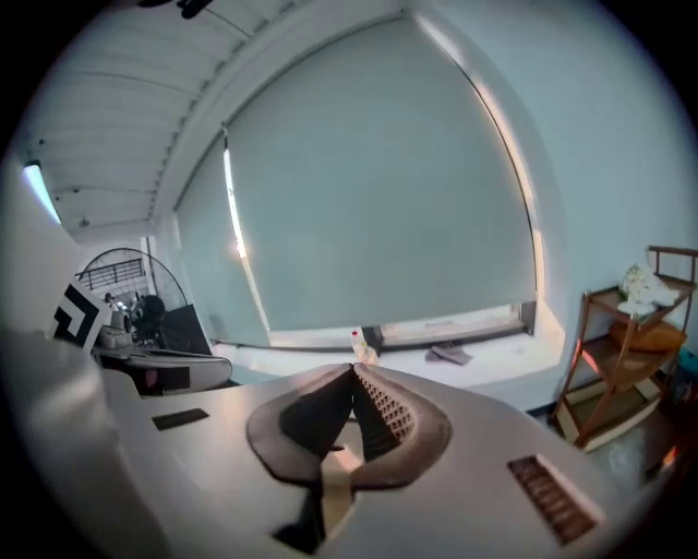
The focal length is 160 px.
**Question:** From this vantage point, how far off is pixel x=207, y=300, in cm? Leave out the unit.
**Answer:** 192.6

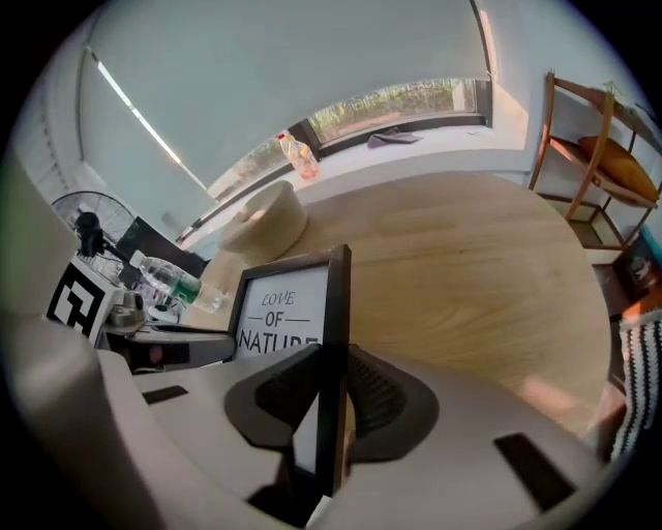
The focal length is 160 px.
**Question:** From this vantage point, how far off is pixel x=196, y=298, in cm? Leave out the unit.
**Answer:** 29.3

